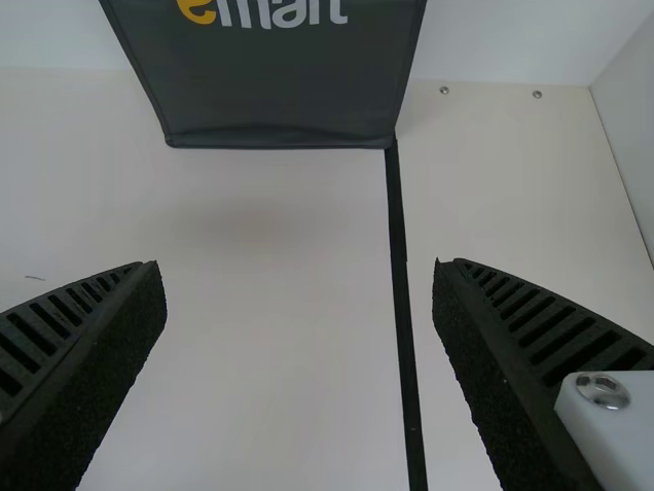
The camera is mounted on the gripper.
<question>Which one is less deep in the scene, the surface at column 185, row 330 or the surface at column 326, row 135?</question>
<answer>The surface at column 185, row 330.</answer>
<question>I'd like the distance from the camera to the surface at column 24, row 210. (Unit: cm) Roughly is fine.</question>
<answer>48 cm.</answer>
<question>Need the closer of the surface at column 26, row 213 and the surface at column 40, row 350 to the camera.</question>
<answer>The surface at column 40, row 350.</answer>
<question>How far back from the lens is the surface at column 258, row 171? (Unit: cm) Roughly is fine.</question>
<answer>52 cm.</answer>
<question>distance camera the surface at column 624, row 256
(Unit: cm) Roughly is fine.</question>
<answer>49 cm.</answer>
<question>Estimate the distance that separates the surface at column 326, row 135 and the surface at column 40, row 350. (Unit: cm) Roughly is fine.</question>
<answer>47 cm.</answer>
